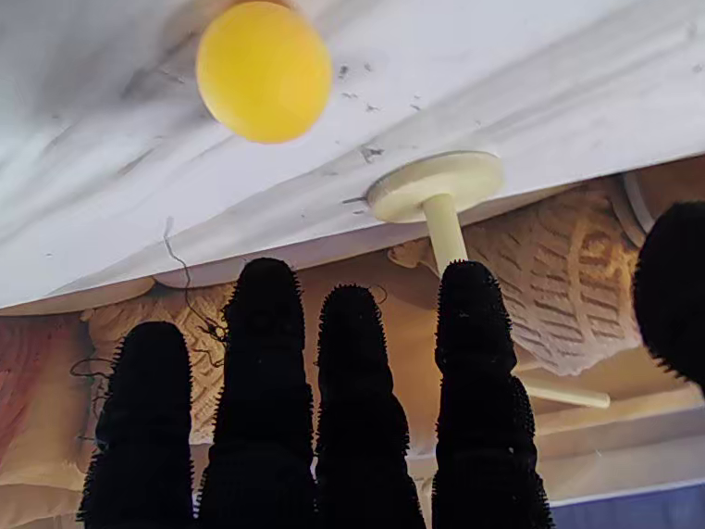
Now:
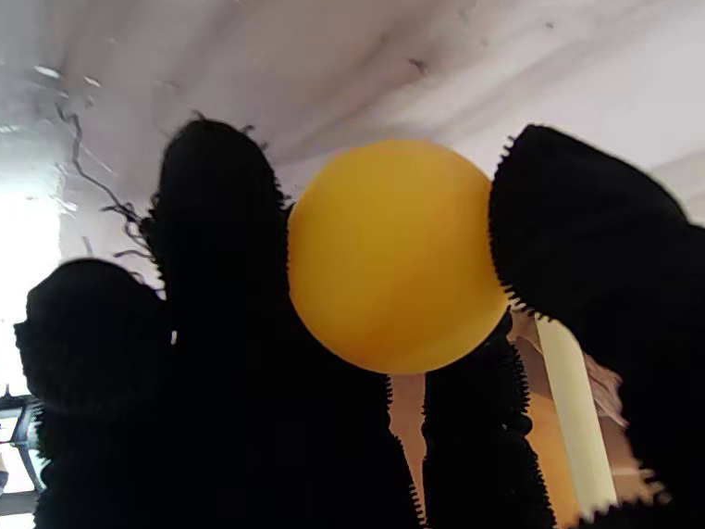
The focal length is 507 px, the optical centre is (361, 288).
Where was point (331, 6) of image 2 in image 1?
out of view
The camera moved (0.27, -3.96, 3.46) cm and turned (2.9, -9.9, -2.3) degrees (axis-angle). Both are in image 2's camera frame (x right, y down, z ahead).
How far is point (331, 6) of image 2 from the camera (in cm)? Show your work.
Match in image 1: out of view, so can't triangulate
Depth by eye ≈ 8.5 cm
